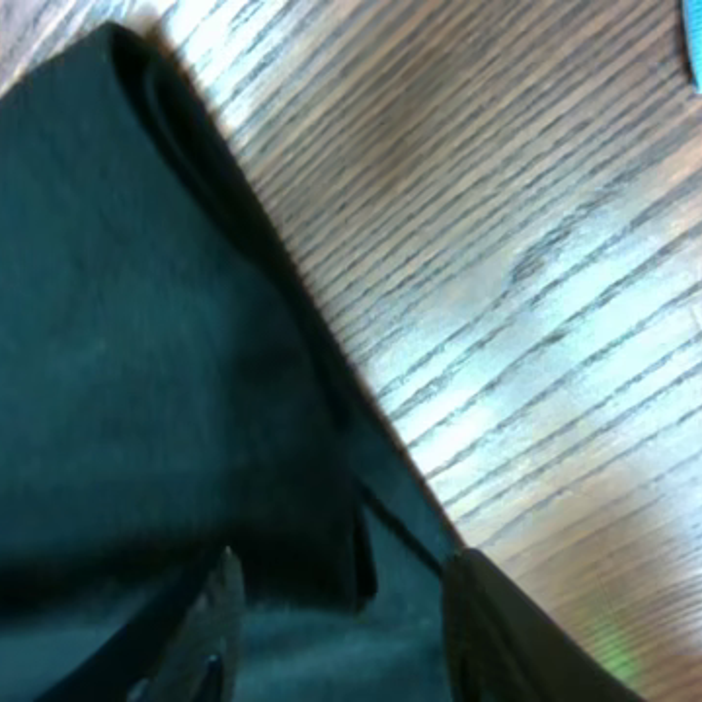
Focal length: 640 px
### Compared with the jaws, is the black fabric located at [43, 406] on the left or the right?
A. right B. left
B

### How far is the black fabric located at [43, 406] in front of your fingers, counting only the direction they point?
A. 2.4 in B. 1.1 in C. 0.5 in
A

